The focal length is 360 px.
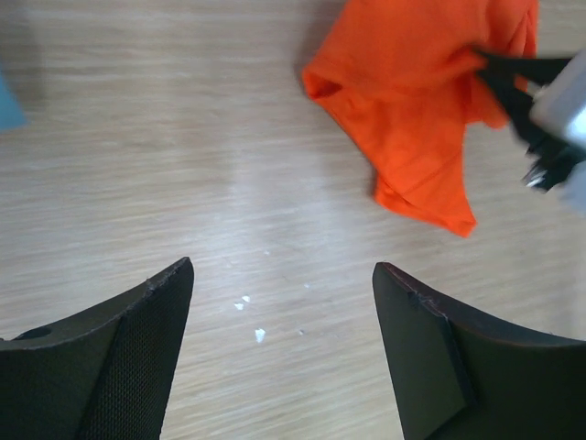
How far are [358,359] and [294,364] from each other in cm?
8.2

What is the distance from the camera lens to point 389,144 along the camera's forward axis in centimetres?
35.0

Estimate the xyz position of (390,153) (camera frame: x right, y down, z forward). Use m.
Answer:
(0.095, -0.068, 0.355)

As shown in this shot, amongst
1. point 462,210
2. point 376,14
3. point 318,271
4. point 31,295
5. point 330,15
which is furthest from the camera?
point 462,210

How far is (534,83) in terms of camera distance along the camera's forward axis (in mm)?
218

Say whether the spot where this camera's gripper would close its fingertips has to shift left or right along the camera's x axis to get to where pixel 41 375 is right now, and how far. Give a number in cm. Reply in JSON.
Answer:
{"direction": "left", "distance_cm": 3.6}

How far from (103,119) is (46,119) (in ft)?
0.134

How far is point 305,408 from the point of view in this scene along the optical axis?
1.377 feet

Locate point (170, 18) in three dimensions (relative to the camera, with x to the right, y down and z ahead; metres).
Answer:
(-0.101, -0.166, 0.291)

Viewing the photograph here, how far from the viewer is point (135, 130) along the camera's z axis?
0.986ft

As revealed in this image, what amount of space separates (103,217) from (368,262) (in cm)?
27.1

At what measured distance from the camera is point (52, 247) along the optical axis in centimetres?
29.9

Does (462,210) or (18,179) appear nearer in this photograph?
(18,179)

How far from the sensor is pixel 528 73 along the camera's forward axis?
0.222 meters

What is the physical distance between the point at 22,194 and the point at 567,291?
68.3 cm

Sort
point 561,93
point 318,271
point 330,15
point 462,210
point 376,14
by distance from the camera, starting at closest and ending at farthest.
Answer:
point 561,93
point 376,14
point 330,15
point 318,271
point 462,210

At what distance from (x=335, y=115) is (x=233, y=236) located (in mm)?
152

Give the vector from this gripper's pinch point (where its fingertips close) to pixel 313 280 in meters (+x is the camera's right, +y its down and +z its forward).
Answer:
(0.025, 0.045, 0.238)

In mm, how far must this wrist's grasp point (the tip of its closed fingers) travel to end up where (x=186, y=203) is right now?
204

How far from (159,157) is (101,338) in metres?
0.262

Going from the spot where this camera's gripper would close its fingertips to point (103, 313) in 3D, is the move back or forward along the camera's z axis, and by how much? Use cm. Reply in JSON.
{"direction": "back", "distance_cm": 6.1}

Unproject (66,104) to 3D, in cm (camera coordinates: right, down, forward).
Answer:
(-17.9, -9.3, 28.1)

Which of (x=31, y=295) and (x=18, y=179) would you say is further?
(x=31, y=295)

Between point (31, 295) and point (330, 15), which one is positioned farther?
point (330, 15)

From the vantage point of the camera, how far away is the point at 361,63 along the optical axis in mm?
289

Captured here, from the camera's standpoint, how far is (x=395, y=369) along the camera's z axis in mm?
121

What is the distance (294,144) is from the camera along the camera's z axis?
34.8cm
